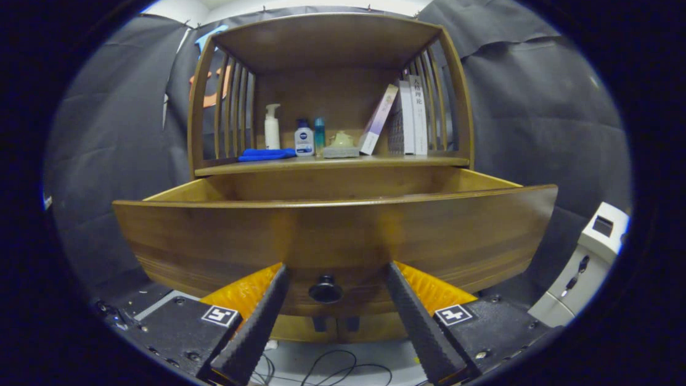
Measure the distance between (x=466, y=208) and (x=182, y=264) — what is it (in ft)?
0.940

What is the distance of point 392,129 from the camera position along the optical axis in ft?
1.913

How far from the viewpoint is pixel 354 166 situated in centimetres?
31.7

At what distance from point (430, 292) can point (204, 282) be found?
21.7 cm

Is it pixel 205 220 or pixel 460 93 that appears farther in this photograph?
pixel 460 93

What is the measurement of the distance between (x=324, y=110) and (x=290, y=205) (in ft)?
1.942

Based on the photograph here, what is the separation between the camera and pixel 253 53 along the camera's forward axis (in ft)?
1.256

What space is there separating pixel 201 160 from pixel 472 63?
4.031ft

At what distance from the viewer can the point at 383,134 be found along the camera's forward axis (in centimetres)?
64.1

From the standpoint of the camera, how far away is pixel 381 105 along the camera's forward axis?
1.560ft

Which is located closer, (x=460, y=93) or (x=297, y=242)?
(x=297, y=242)

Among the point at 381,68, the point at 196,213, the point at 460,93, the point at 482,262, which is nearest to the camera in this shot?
the point at 196,213

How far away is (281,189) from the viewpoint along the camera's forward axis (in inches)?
15.36

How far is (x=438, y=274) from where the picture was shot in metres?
0.157

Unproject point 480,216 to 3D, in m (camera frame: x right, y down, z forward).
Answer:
(0.119, 0.024, 0.140)

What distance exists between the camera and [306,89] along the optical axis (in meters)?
0.592

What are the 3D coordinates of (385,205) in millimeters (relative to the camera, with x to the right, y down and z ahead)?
(29, 10, 132)

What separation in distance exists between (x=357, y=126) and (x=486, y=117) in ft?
2.152

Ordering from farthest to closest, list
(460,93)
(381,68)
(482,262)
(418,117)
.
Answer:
(381,68)
(418,117)
(460,93)
(482,262)

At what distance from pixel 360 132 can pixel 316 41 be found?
0.379 metres

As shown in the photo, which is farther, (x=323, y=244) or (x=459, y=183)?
(x=459, y=183)

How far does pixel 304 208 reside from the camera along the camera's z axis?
13.0cm

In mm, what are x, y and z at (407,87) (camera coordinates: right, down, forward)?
(182, -333, 456)
